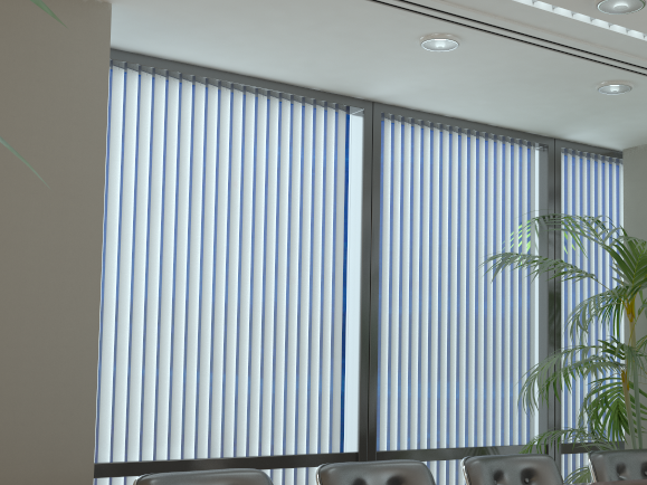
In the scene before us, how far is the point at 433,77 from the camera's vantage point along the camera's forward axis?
233 inches

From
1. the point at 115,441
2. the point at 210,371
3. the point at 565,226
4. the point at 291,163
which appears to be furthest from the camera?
the point at 565,226

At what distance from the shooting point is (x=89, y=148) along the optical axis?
189 inches

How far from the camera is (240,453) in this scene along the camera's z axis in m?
5.85

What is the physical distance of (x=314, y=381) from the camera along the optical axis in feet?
20.2

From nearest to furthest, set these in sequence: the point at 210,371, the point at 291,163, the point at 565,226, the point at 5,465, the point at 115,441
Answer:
the point at 5,465 → the point at 115,441 → the point at 210,371 → the point at 291,163 → the point at 565,226

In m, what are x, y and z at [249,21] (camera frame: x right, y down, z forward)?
(-0.37, -1.11, 5.11)

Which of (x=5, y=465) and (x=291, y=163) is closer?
(x=5, y=465)

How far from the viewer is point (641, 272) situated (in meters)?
6.29

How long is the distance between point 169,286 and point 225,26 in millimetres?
1520

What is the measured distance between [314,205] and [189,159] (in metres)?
0.85

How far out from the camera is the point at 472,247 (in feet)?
22.6

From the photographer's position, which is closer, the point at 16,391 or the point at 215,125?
the point at 16,391

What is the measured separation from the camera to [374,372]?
625 cm

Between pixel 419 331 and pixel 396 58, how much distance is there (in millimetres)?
1965

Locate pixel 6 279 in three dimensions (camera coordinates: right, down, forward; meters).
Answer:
(-1.41, 0.17, 4.55)

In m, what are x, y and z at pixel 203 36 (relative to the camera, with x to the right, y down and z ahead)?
(-0.62, -1.09, 5.35)

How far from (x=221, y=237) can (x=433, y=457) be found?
6.65 ft

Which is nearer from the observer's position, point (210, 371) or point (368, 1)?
point (368, 1)

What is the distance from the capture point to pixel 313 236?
630 cm

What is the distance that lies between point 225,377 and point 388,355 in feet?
3.86

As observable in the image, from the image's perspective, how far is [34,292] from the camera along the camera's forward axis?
460 centimetres

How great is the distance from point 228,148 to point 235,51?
67 cm
